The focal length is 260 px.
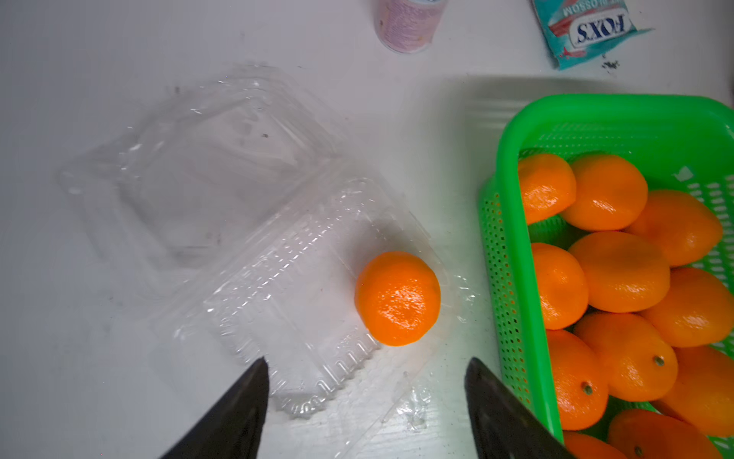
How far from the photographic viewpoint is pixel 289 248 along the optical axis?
0.257m

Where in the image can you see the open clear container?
[238,222]

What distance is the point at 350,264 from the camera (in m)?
0.262

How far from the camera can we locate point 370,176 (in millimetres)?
280

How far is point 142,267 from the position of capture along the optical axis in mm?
237

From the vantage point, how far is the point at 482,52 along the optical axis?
1.071ft

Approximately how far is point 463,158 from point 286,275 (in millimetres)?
229

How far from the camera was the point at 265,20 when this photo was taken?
0.960 feet

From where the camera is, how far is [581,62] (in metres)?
0.329

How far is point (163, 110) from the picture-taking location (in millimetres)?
261

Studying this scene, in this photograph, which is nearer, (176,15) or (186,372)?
(186,372)

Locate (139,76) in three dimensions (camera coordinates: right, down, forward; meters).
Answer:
(-0.231, -0.142, 0.264)

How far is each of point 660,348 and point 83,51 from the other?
60.8cm

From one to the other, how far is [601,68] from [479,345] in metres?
0.383

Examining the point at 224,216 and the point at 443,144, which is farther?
the point at 443,144

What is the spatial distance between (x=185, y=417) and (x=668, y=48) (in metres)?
0.729

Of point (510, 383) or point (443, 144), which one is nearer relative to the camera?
point (510, 383)

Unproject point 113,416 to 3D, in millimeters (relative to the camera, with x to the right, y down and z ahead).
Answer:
(-211, 151, 216)
